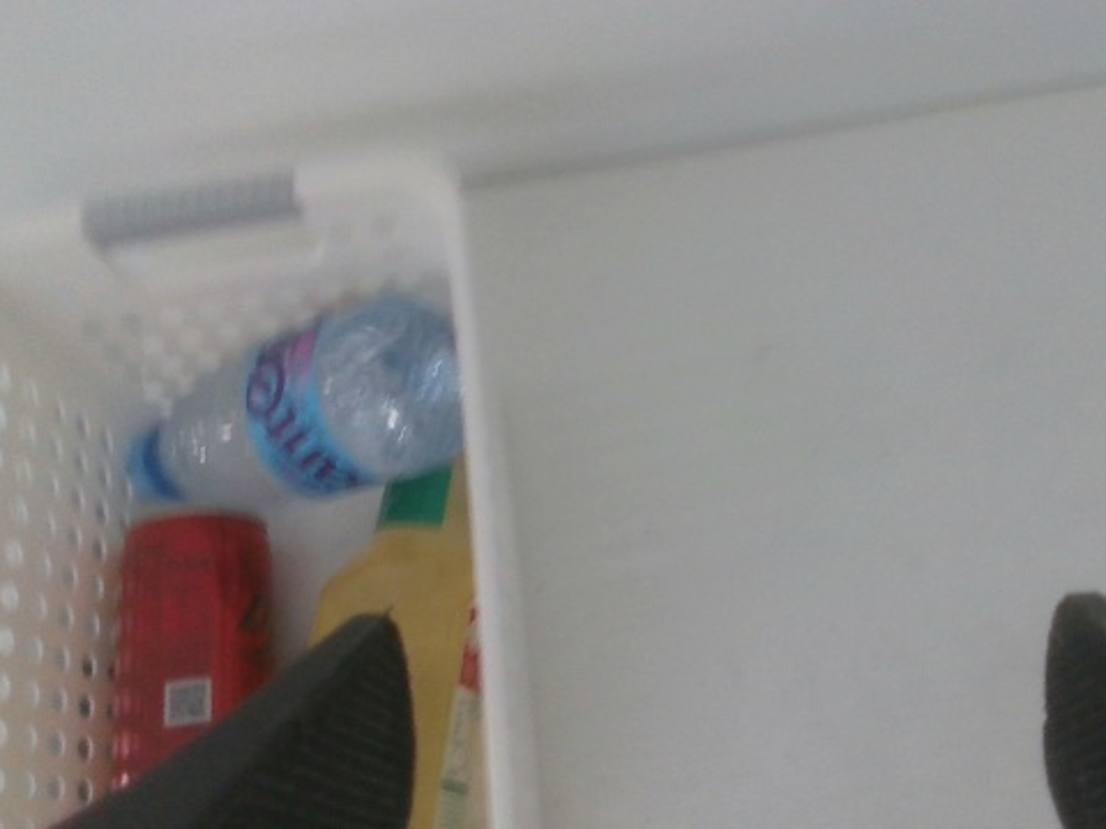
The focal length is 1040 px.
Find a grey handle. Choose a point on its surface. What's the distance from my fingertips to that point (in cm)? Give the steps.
Where the fingertips would meet: pixel (728, 687), depth ≈ 11.9 cm
Grey handle: pixel (192, 213), depth ≈ 36.1 cm
Forward = object depth - fingertip depth = 36.1 - 11.9 = 24.2 cm
Right of the fingertips ≈ -17.6 cm
Down from the fingertips ≈ -10.1 cm
Straight-line distance = √(forward² + right² + down²) = √(24.2² + (-17.6)² + (-10.1)²) = 31.6 cm
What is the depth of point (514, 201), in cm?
53.6
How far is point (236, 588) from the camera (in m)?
0.402
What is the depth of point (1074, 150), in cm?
54.1
